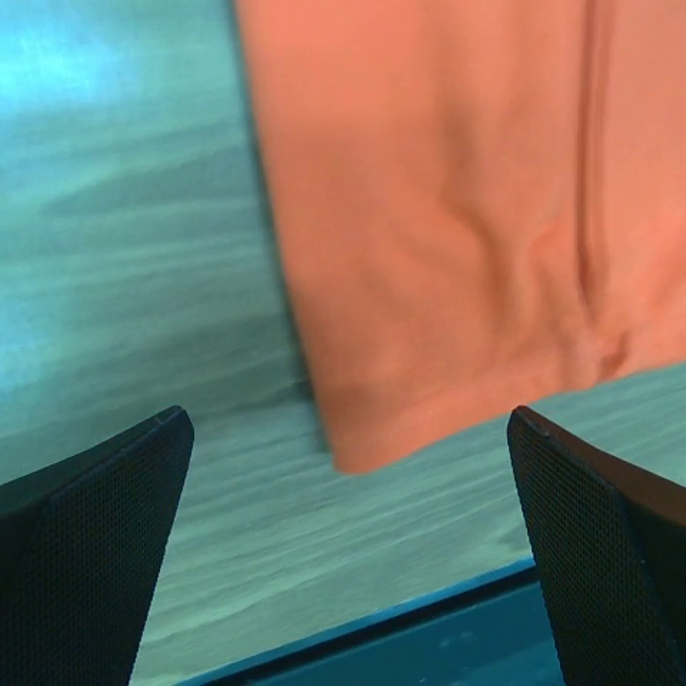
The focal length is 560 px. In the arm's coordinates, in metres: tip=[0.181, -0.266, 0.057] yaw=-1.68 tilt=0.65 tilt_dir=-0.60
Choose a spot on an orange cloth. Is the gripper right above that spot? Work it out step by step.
Orange cloth: at (535, 199)
Going straight down, the gripper lands at: (306, 368)
Gap right in the picture ≈ 0.084 m
Gap up in the picture ≈ 0.053 m
Picture right, in the arm's axes = (cos(yaw), sin(yaw)) = (cos(-1.68), sin(-1.68)) = (-0.109, -0.994)
Picture up, in the arm's axes = (-sin(yaw), cos(yaw)) = (0.994, -0.109)
Move = gap right × picture right + gap up × picture up = 0.084 × (-0.109, -0.994) + 0.053 × (0.994, -0.109) = (0.044, -0.089) m
New position = tip + move = (0.181, -0.266) + (0.044, -0.089) = (0.225, -0.355) m
Distance to move = √(0.044² + (-0.089)²) = 0.099 m
Lined up (within 0.02 m)? 0.099 ≥ 0.02, so no
